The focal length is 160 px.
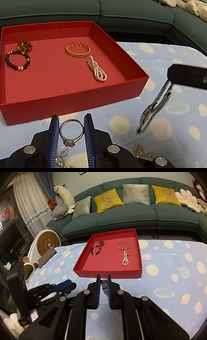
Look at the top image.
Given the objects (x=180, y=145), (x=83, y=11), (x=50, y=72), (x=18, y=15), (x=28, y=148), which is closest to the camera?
(x=28, y=148)

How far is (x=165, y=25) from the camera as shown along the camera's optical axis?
113.7 centimetres

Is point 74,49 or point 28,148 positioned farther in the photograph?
point 74,49

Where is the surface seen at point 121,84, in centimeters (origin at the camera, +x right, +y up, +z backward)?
(2.8, -0.1, -24.1)

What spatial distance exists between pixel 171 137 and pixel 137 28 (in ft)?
3.204

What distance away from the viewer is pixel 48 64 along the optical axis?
1.011 ft

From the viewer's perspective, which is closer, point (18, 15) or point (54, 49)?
point (54, 49)

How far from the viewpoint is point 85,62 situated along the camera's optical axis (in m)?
0.340

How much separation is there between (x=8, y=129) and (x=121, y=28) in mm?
1013

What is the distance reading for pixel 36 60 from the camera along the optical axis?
308 millimetres

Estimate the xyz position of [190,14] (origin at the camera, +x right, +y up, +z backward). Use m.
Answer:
(0.847, 0.629, -1.210)

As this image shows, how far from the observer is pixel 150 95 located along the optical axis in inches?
12.25

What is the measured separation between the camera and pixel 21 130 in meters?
0.191

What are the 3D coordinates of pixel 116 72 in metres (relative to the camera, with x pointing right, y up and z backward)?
(0.029, 0.024, -0.338)

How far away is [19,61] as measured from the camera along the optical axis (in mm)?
292

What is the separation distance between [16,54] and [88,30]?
208 millimetres

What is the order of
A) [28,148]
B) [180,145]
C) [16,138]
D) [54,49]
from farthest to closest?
[54,49]
[180,145]
[16,138]
[28,148]

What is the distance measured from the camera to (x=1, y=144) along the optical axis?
0.545 ft

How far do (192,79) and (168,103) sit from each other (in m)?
0.202

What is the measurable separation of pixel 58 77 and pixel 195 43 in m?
1.081

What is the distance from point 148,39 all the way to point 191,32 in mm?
460

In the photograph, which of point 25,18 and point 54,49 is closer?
point 54,49

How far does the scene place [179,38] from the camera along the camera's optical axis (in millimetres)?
1134
